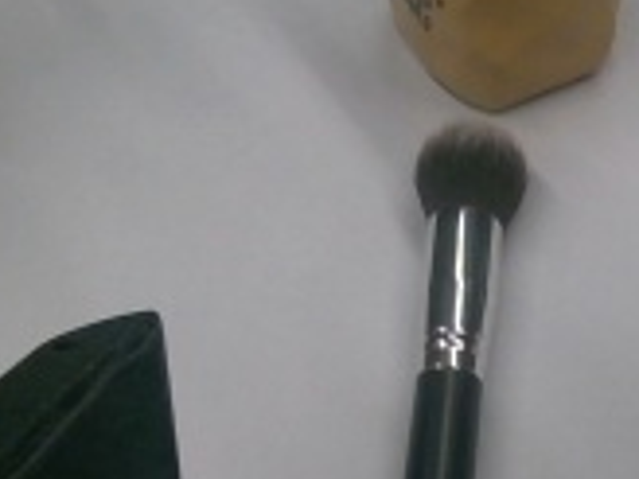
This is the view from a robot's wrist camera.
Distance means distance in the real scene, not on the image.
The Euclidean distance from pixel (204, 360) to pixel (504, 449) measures 3.3 inches.
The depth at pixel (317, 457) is 8.4 inches.
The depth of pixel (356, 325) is 9.3 inches.
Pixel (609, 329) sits 8.7 inches from the camera.
